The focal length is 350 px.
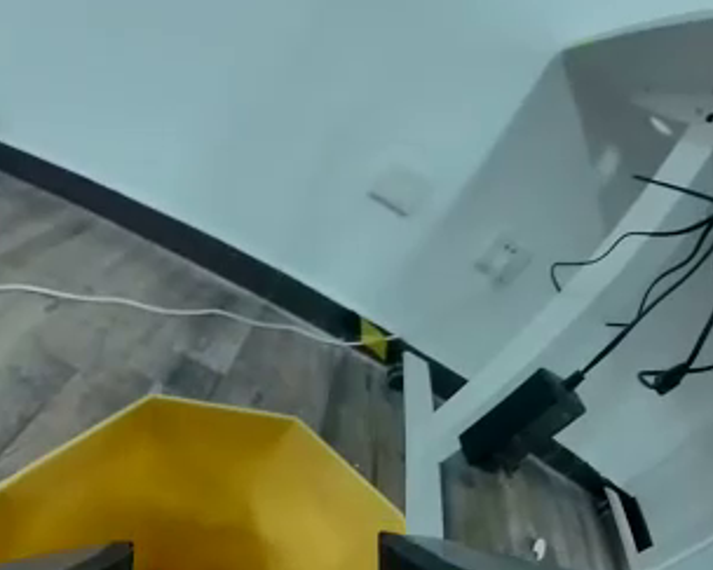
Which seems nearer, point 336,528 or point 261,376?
point 336,528

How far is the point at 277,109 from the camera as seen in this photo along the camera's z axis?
69.3cm

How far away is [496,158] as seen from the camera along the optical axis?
723 millimetres

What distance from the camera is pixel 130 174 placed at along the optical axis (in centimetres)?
73.8

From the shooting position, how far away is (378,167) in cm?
74.0

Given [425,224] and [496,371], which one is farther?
[425,224]

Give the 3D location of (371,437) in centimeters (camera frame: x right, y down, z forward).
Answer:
(4.1, 30.2, 68.4)

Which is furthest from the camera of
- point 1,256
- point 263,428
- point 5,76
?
point 5,76

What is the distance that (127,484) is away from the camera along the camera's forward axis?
0.180m

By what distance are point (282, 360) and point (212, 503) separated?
486mm

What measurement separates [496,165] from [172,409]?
2.425ft

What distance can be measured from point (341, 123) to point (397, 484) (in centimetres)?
70.2

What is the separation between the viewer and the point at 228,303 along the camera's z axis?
770mm

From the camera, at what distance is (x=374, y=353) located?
0.908 m

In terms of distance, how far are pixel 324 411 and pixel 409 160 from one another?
1.709ft

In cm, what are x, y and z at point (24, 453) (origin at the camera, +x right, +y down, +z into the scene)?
(-40.6, 19.7, 28.1)

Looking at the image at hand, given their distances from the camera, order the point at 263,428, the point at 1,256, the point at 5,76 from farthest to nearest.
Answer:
the point at 5,76
the point at 1,256
the point at 263,428

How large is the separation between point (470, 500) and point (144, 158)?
1.062 m

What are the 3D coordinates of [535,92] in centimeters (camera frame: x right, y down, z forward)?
(35.0, -36.9, 66.7)

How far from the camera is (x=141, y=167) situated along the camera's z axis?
73.1cm

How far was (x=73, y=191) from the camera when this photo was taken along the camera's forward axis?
74.0 centimetres

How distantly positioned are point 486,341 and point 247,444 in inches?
30.55

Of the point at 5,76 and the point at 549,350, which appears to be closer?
the point at 549,350
